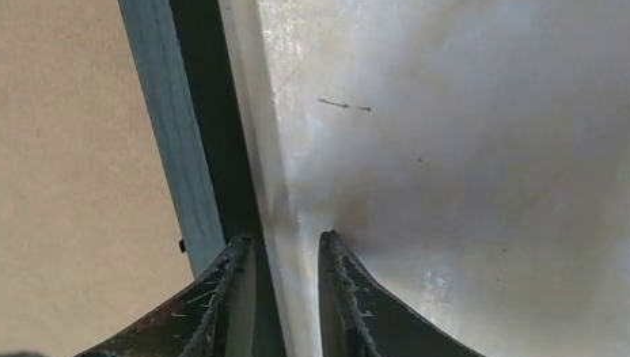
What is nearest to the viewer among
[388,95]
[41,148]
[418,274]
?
[388,95]

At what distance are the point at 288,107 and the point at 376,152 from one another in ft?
0.07

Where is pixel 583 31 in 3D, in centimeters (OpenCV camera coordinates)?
(4.4, -2.4, 9.6)

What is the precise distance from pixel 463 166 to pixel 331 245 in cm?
3.5

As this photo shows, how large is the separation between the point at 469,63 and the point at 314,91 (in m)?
0.04

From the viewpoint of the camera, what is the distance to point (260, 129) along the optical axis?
14.2 cm

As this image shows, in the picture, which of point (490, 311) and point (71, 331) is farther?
point (71, 331)

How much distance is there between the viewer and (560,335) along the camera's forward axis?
0.425ft

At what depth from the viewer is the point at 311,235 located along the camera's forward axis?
15.2 centimetres

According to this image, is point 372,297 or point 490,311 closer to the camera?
point 372,297

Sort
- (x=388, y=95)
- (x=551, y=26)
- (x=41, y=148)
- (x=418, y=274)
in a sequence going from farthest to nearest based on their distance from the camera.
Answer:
(x=41, y=148) > (x=418, y=274) > (x=388, y=95) > (x=551, y=26)

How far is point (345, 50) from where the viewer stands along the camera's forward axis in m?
0.12

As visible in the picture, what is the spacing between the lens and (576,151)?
0.11 m

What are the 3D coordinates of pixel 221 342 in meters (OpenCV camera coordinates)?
(-0.015, 0.026, 0.095)

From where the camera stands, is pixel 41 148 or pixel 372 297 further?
pixel 41 148

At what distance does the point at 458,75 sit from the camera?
11.0 centimetres

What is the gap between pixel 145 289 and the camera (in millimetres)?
190

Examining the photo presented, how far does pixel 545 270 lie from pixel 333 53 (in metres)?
0.06

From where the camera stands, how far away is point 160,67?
0.13 m

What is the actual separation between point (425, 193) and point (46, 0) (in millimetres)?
106

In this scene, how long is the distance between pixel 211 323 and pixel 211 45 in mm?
66

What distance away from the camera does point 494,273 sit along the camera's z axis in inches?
5.10

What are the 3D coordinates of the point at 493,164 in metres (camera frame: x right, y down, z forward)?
(0.035, -0.003, 0.116)
